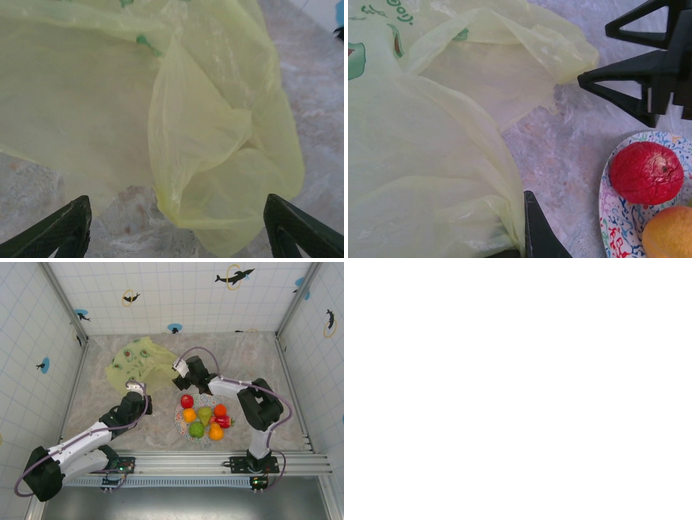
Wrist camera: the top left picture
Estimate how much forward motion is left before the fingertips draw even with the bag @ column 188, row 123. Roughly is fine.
10 centimetres
